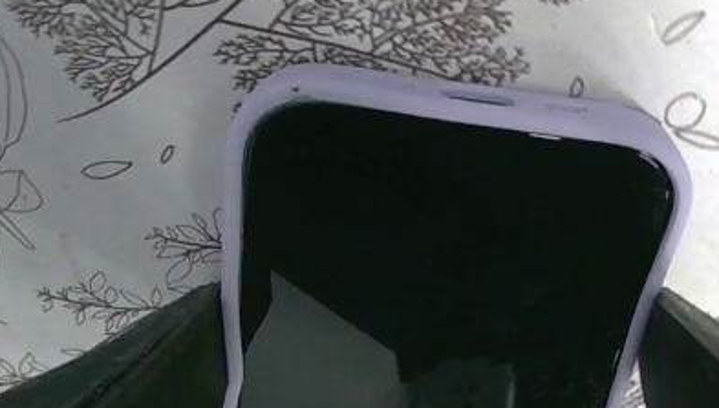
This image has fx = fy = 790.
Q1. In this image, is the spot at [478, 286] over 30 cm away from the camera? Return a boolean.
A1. False

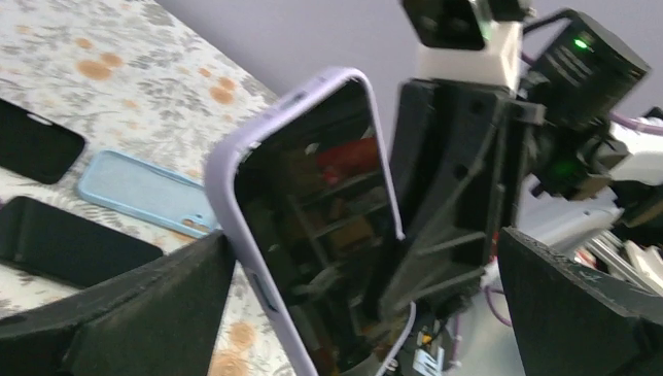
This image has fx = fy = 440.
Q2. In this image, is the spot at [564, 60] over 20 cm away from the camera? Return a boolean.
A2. True

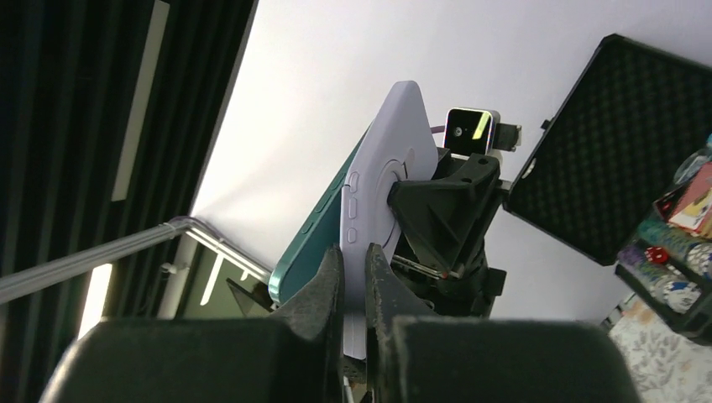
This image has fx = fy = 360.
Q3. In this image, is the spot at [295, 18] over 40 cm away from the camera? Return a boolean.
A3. True

